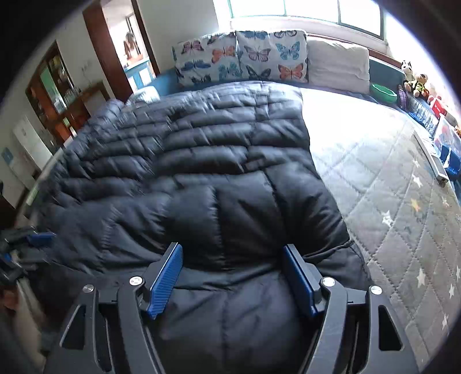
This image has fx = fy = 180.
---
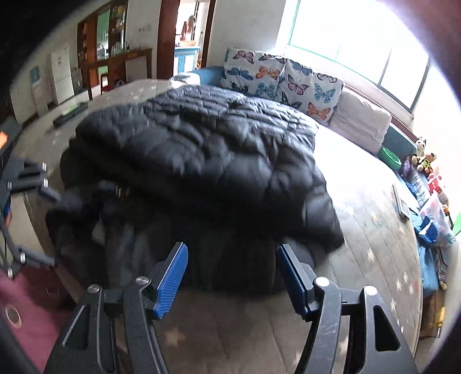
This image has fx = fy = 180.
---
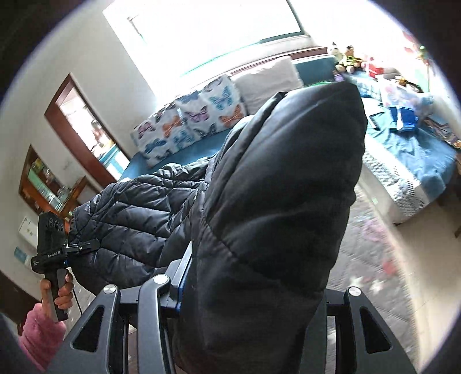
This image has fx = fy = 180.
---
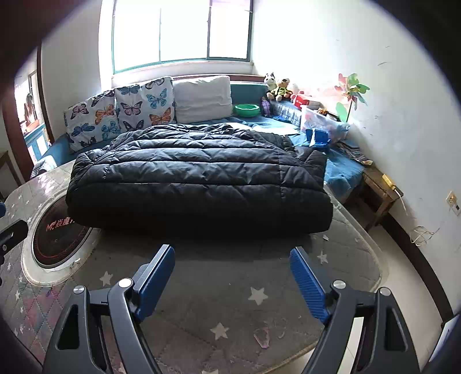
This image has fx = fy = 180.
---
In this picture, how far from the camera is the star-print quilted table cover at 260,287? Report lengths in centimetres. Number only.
19.5
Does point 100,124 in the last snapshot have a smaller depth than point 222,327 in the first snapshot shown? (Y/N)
N.
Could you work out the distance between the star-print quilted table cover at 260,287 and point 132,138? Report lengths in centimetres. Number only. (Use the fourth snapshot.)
34.5
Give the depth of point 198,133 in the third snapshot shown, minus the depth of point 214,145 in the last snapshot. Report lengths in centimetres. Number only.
118.9
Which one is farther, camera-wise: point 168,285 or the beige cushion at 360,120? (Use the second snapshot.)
beige cushion at 360,120
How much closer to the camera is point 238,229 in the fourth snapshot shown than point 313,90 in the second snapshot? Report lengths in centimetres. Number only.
91.0
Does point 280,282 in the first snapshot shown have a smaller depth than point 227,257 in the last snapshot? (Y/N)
Y.
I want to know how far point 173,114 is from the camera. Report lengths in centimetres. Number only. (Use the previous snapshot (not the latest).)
136.4
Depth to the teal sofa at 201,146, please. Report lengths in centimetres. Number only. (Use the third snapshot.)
139.6
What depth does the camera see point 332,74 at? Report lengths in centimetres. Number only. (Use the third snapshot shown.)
133.6
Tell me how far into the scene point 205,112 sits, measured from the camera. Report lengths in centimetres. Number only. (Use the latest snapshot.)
151.3
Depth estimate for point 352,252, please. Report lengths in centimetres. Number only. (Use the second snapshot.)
17.8
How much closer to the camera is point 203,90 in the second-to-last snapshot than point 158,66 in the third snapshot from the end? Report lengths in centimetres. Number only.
45.6
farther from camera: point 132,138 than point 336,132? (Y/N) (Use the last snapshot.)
N.
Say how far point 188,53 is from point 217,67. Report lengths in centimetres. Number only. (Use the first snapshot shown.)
29.2
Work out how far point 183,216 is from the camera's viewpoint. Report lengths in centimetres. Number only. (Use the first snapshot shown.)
12.6
